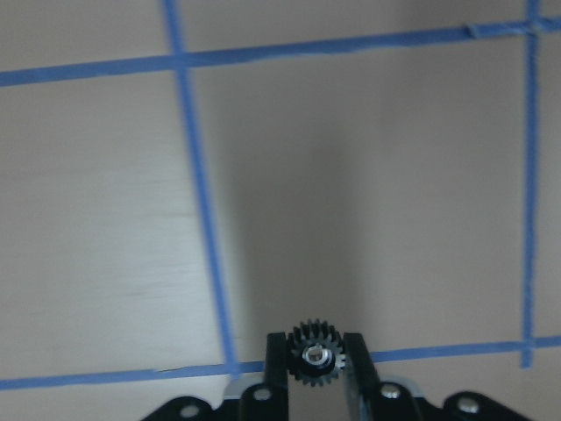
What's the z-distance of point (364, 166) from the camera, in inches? 11.8 in.
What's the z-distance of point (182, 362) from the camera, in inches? 13.2 in.
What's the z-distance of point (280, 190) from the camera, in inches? 12.0 in.
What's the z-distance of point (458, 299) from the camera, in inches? 12.7 in.
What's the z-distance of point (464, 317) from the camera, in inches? 12.9 in.
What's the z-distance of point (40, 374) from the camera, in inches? 13.3 in.
